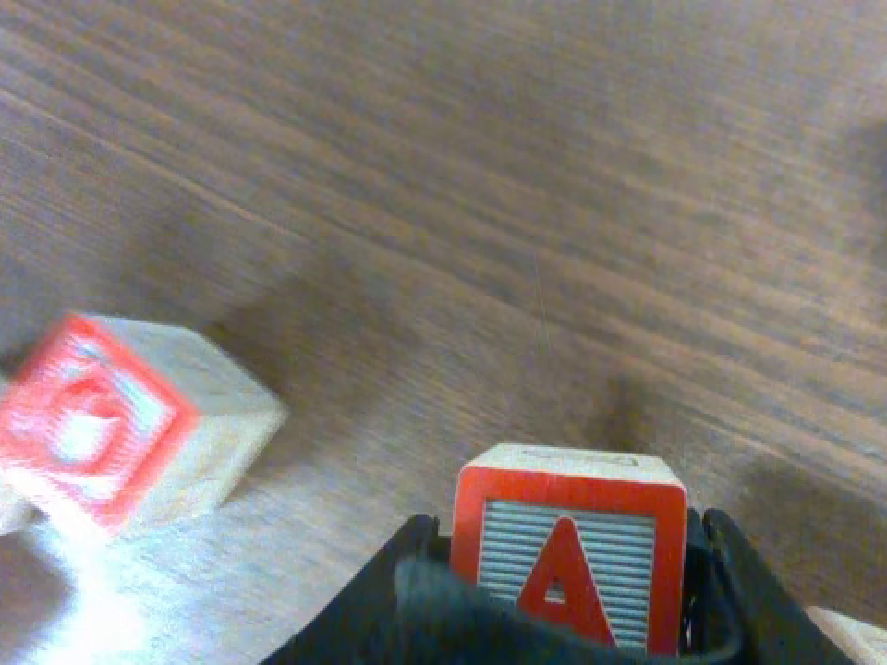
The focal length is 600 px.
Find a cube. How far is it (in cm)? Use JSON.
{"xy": [133, 423], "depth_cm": 10.7}
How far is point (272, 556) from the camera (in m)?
0.133
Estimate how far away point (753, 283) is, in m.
0.127
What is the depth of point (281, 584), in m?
0.132
